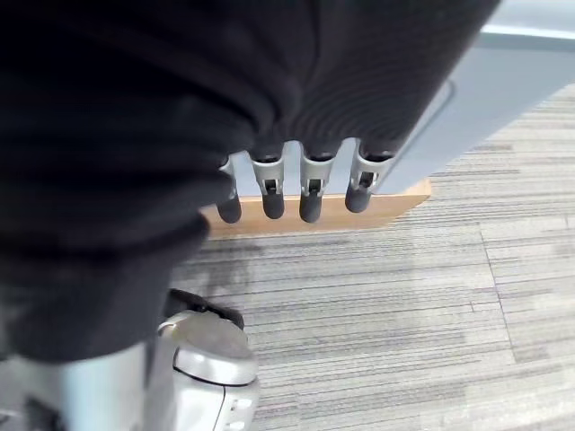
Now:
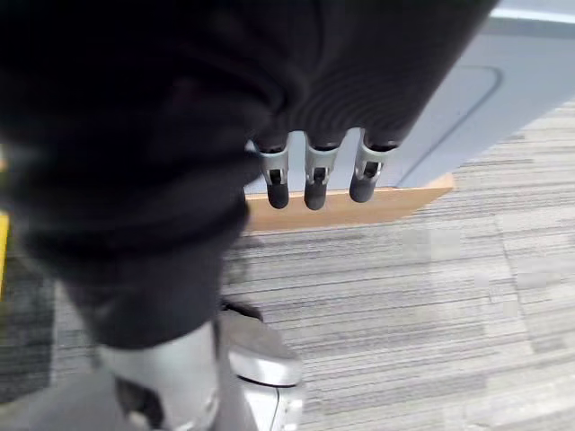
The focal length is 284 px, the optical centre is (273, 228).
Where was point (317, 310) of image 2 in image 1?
[298, 313]
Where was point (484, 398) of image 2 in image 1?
[463, 406]
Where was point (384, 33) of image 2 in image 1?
on the gripper
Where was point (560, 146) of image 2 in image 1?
[547, 157]
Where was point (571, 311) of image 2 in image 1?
[555, 321]
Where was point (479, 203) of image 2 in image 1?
[464, 211]
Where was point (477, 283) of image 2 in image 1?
[459, 291]
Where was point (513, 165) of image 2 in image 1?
[499, 175]
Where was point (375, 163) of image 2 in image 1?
moved
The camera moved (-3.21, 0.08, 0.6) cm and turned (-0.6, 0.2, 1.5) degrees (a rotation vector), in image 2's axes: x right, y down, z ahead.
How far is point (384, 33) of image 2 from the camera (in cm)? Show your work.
Same point in image 1: it moves with the camera, so can't triangulate
Depth by eye ≈ 6.4 cm
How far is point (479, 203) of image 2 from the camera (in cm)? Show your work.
Same point in image 1: (464, 211)
Lens distortion: small
With the camera's turn undone = (464, 211) rotated by (0.6, -0.2, -1.5) degrees = (462, 203)
Disparity in x = 462 - 479 = -17 px
Pixels from centre = 462 - 273 = 189 px
Depth = (focal length · move right - pixels from centre · move ahead) / disparity = (284 · (-3.21) - 189 · 0.6) / (-17) = (-911.64 - 113.4) / (-17) = -1025.04 / (-17) = 60.3 cm
